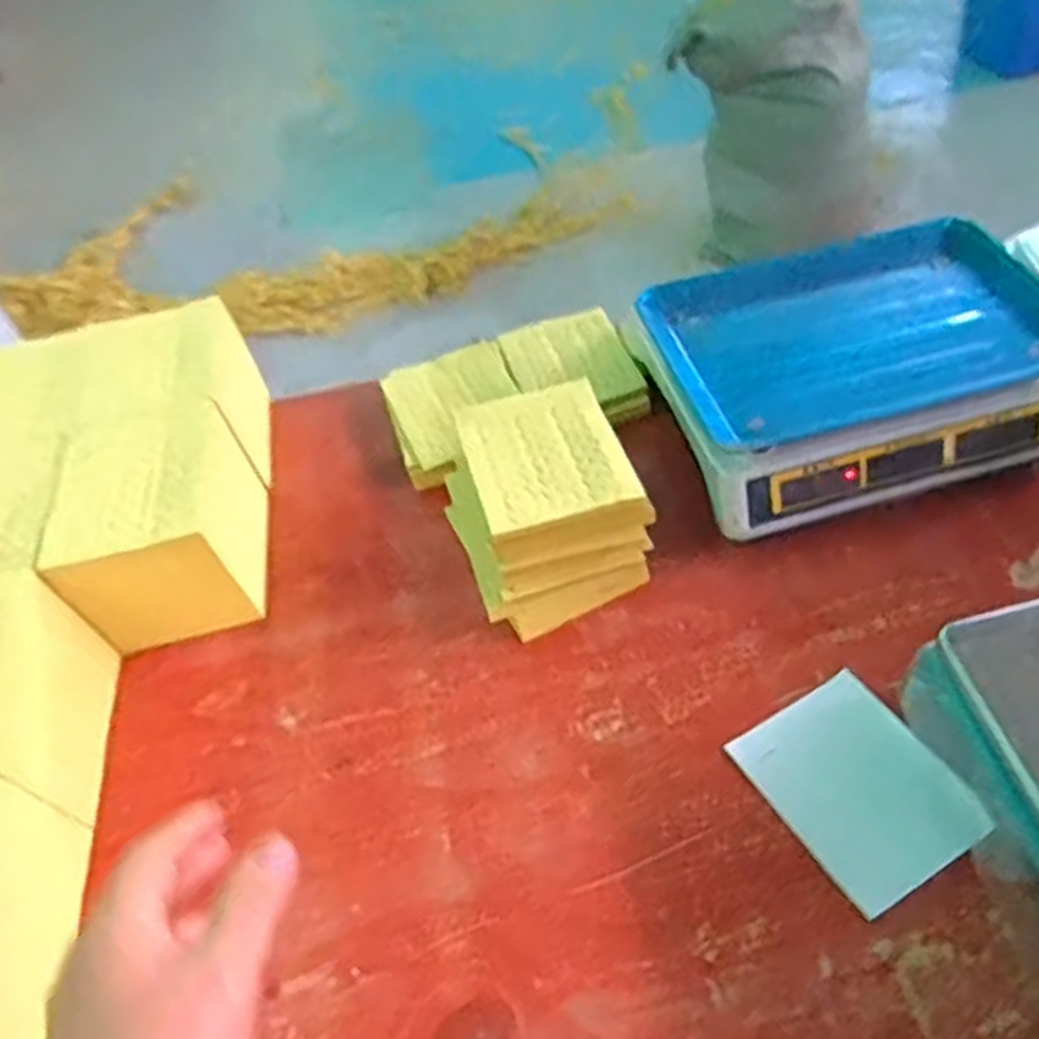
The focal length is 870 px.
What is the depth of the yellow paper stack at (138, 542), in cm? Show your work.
Opposite edges: (154, 412), (154, 648)
Physical size ≈ 19.4 cm
Size in pixels = 648 − 412 = 236 px
Depth = focal length × physical size ÷ size in pixels = 870 × 19.4 ÷ 236 = 71.5 cm
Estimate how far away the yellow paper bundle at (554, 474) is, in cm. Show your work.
Opposite edges: (520, 394), (582, 551)
Physical size ≈ 13.2 cm
Size in pixels = √((582 − 520)² + (551 − 394)²) = 169 px
Depth = focal length × physical size ÷ size in pixels = 870 × 13.2 ÷ 169 = 68.0 cm
